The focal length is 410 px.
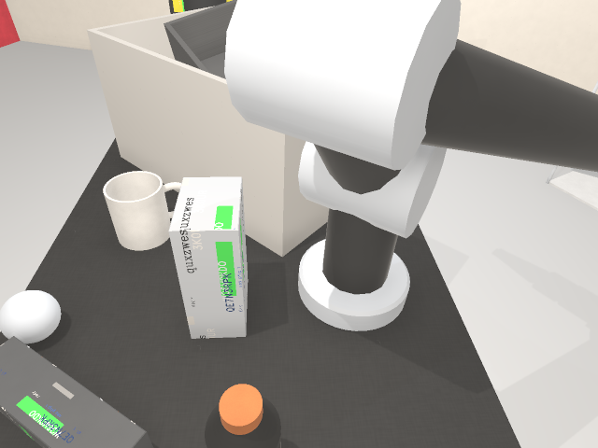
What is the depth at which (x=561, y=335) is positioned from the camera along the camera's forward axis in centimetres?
132.4

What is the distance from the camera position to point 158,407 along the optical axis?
400 millimetres

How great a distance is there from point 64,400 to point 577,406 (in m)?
1.31

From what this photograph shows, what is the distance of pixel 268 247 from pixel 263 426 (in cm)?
31.2

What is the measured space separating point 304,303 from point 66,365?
266mm

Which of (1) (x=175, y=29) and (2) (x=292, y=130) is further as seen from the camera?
(1) (x=175, y=29)

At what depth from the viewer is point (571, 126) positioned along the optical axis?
0.37 m

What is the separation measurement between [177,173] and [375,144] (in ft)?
1.57

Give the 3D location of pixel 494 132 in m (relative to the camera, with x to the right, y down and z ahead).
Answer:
(0.154, -0.072, 0.320)

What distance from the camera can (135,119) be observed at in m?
0.65

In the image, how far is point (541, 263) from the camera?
1584 mm

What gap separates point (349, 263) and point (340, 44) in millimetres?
274

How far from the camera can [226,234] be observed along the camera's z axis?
0.37m

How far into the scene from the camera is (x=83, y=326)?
0.47 m

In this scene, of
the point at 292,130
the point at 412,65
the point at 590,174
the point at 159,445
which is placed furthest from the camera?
the point at 590,174

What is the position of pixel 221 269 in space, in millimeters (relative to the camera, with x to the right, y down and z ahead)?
(-74, 44, 394)

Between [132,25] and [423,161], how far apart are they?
0.56 meters

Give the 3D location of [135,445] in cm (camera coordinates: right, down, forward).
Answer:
(-13.5, 18.3, 33.7)

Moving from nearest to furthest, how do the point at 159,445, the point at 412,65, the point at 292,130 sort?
the point at 412,65 → the point at 292,130 → the point at 159,445

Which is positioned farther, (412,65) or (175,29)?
(175,29)

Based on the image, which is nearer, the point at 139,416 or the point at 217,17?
the point at 139,416

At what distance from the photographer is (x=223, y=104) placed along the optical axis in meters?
0.49

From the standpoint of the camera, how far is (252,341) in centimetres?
46.3
